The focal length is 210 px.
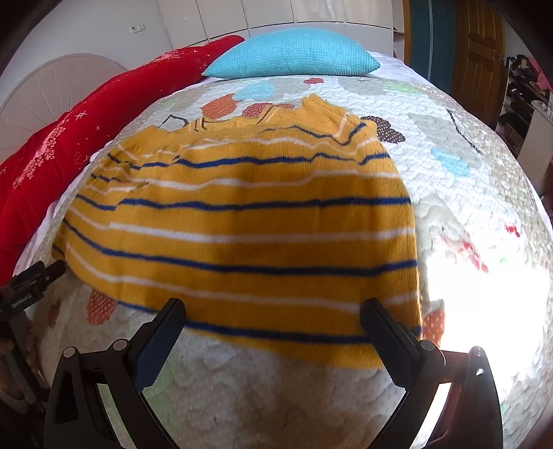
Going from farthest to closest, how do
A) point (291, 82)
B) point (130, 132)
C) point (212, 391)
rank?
point (130, 132) → point (291, 82) → point (212, 391)

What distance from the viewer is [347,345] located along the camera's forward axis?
4.00 inches

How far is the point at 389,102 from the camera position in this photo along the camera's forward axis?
0.852 feet

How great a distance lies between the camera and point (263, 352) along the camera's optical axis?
0.11 meters

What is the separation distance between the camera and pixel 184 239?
12.7cm

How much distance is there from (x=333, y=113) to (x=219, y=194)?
0.14m

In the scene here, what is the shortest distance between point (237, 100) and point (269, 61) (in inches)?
6.36

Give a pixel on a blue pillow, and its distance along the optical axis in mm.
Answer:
[293, 55], 352 mm

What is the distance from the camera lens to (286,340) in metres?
0.11

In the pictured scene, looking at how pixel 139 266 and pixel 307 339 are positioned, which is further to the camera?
pixel 139 266

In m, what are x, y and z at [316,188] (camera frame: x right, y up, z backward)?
(0.027, 0.030, -0.129)

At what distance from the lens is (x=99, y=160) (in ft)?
1.13

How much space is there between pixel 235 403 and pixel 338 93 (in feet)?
1.40

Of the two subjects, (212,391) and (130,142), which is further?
(130,142)

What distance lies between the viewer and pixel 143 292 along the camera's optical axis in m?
0.13

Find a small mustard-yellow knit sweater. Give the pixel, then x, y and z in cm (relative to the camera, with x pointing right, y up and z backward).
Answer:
(242, 224), at (-1.9, 0.8, -12.7)

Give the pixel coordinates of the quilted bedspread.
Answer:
(466,155)

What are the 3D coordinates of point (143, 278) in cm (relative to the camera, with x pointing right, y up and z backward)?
(-9.2, -2.9, -12.9)

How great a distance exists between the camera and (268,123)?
9.24 inches

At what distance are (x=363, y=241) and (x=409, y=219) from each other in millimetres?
33
